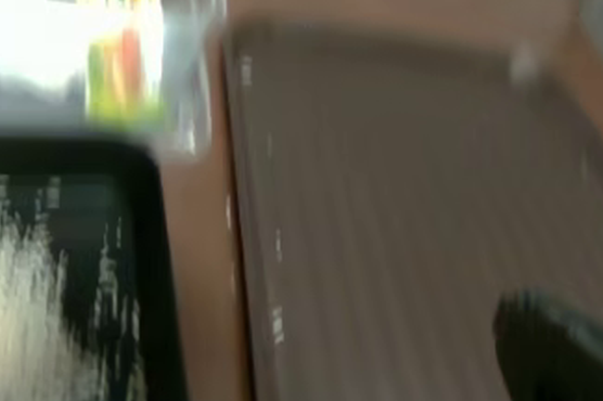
Distance the end effector must still advance to come level with the brown tray located at (438, 195) (cm)?
Answer:
Still 26.2 centimetres.
How much space is there between your fingertips and the black tray located at (67, 192) (cm)?
Answer:
The fingertips are 25.5 centimetres from the black tray located at (67, 192).
Looking at the image, is the brown tray located at (438, 195) situated on the gripper's left or right?
Answer:
It's right for the brown tray located at (438, 195).
